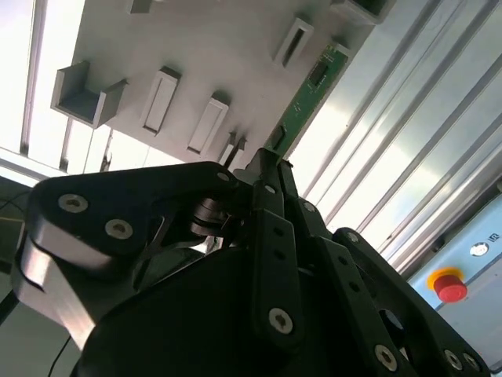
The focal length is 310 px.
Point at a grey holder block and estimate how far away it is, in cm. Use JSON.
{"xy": [86, 106], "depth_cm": 26.3}
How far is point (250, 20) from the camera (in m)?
0.24
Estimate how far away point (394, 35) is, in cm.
24.9
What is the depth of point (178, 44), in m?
0.25
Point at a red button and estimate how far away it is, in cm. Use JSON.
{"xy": [450, 290], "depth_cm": 31.8}
